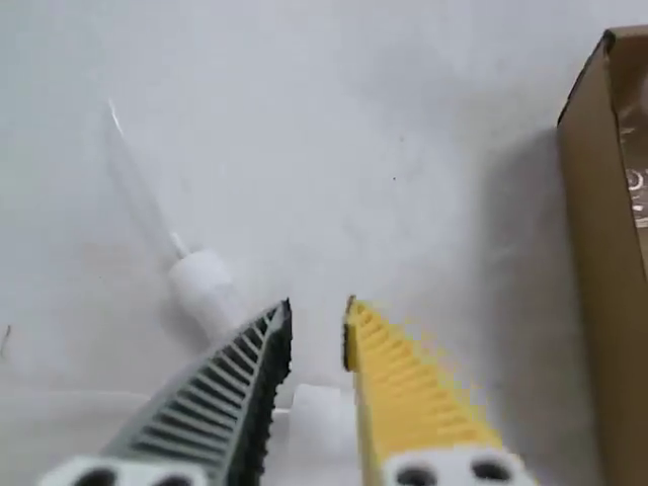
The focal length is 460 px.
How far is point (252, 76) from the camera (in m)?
0.236
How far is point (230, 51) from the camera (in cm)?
24.5
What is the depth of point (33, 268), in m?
0.218
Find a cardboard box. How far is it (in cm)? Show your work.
Position in the image: (603, 116)
Edges: (602, 36), (602, 459)
Apparent size = 459 − 36 = 423 px
True size ≈ 14.0 cm
Distance from the camera = focal length × true size / apparent size = 460 × 14.0 / 423 = 15.2 cm
